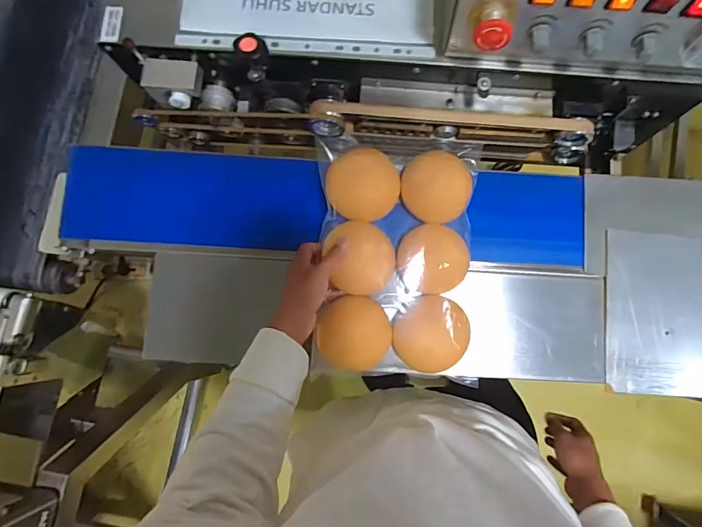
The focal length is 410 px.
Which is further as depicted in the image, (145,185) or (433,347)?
(145,185)

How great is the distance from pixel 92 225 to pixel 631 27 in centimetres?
73.4

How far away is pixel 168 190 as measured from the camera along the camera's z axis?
698mm

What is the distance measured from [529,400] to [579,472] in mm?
907

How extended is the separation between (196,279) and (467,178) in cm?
40.7

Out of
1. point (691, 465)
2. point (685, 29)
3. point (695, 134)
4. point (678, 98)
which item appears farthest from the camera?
point (695, 134)

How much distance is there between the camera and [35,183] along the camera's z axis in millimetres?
745

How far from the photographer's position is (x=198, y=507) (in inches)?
13.79

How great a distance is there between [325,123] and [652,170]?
1187mm

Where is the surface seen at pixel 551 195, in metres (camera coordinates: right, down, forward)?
(0.305, -0.104, 0.595)

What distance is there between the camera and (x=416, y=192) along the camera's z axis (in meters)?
0.559

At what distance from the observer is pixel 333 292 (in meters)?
0.554

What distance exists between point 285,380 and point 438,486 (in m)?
0.200

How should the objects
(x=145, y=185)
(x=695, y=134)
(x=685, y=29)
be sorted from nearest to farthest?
(x=685, y=29) → (x=145, y=185) → (x=695, y=134)

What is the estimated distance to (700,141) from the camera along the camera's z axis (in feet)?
5.115

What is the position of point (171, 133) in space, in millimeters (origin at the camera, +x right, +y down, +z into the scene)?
(-240, -176, 587)

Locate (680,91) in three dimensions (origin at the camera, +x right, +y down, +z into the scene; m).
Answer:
(0.412, -0.215, 0.474)

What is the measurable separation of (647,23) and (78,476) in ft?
3.450

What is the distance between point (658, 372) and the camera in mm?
527

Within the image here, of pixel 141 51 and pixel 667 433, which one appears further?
pixel 667 433

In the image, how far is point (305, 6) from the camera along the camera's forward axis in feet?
1.620

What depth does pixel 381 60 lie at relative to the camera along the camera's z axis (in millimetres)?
484

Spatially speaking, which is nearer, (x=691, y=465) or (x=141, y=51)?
(x=141, y=51)
